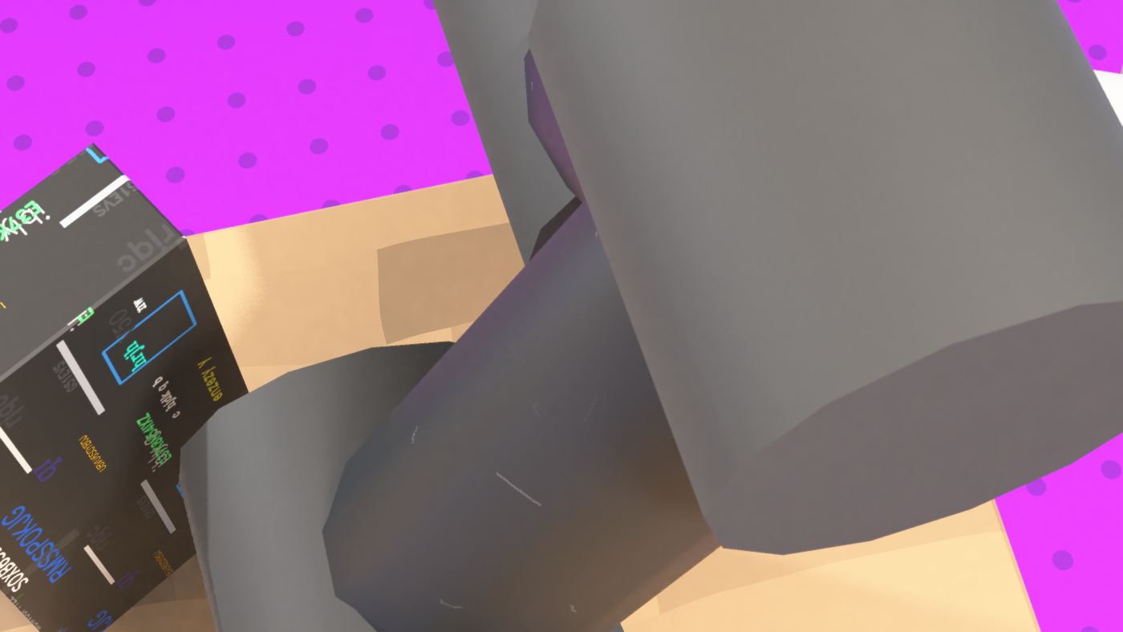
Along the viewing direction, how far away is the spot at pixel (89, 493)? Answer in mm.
~513 mm.

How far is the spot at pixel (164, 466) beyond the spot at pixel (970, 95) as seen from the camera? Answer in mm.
~245 mm.

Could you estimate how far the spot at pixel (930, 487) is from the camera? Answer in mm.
~334 mm.

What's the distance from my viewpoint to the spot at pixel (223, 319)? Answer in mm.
~633 mm.

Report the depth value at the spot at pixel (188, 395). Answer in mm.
~515 mm.

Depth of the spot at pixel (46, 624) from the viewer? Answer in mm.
~552 mm.

